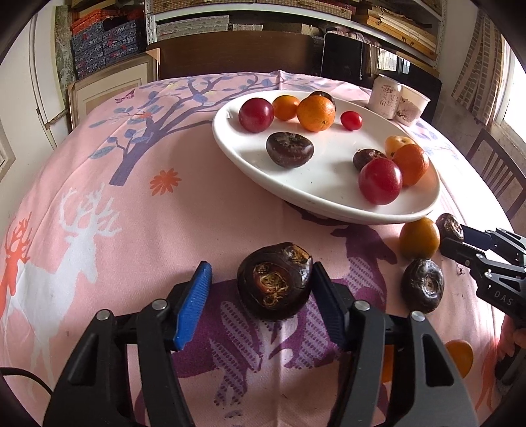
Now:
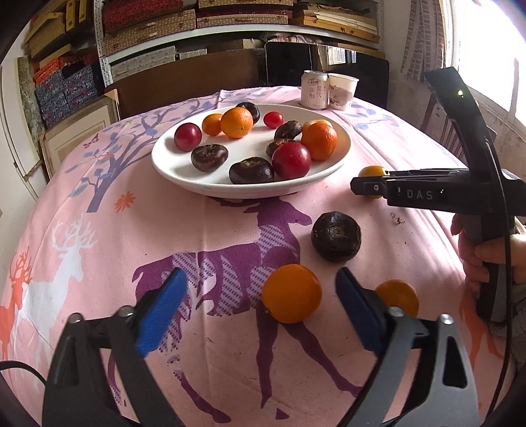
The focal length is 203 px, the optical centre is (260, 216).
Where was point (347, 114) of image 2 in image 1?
[413, 132]
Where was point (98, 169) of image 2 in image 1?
[130, 130]
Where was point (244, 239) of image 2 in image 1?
[332, 272]
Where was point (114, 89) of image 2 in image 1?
[157, 48]
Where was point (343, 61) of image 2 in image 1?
[393, 68]
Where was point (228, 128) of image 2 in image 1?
[307, 118]
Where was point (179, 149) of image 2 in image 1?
[243, 128]
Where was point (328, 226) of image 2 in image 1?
[423, 276]
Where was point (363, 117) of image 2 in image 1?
[427, 139]
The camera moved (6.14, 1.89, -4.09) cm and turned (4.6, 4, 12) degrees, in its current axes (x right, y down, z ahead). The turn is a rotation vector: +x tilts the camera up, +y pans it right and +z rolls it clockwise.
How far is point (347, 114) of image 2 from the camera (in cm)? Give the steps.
Same point in image 1: (413, 132)
Lens distortion: too large to triangulate
Depth by eye ≈ 38.1 cm
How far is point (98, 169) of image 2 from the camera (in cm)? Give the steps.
Same point in image 1: (130, 130)
Lens distortion: too large to triangulate
Depth by eye ≈ 27.3 cm
